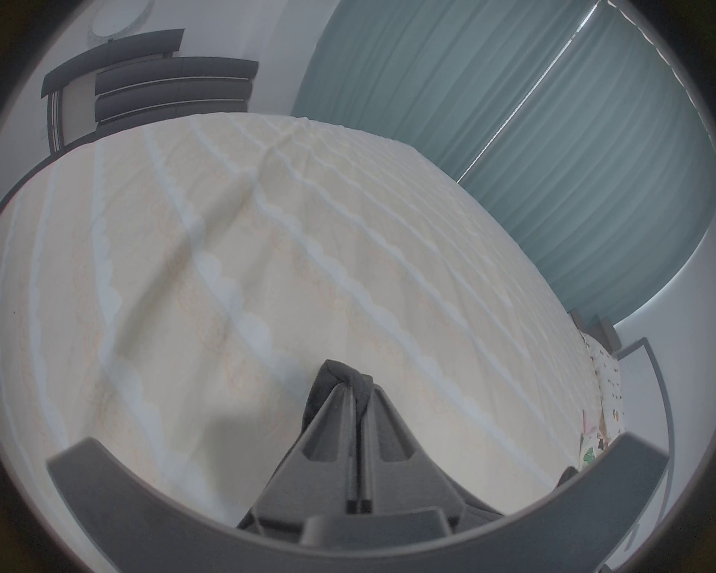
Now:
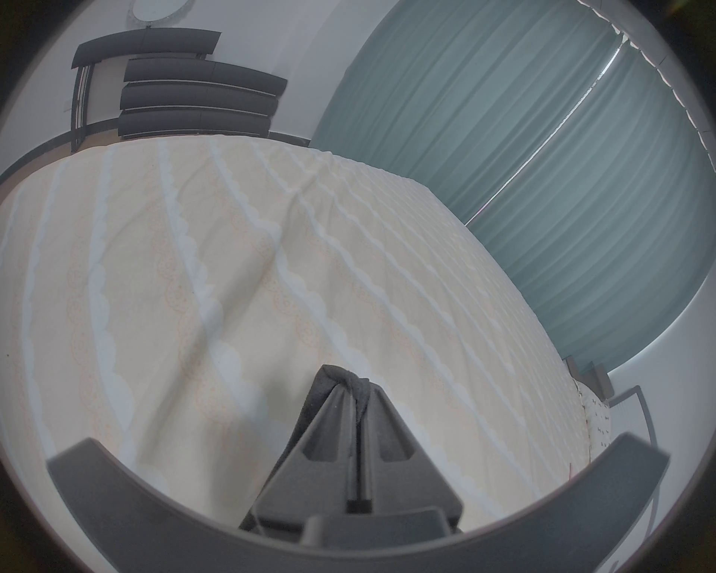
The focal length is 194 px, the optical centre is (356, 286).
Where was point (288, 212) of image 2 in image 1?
[265, 162]
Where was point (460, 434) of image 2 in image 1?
[457, 351]
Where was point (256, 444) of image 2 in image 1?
[231, 337]
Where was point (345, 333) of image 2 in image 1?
[323, 247]
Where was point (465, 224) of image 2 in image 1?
[457, 181]
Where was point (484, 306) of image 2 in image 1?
[476, 244]
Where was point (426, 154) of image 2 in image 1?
[409, 115]
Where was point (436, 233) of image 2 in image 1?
[421, 182]
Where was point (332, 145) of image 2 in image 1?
[313, 119]
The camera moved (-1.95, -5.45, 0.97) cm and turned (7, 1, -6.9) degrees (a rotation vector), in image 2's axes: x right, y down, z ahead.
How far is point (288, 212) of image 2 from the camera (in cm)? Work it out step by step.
Match in image 1: (265, 162)
Lens distortion: too large to triangulate
Estimated depth ≈ 20.5 cm
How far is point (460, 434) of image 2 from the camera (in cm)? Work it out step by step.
Match in image 1: (457, 351)
Lens distortion: too large to triangulate
Estimated depth ≈ 14.7 cm
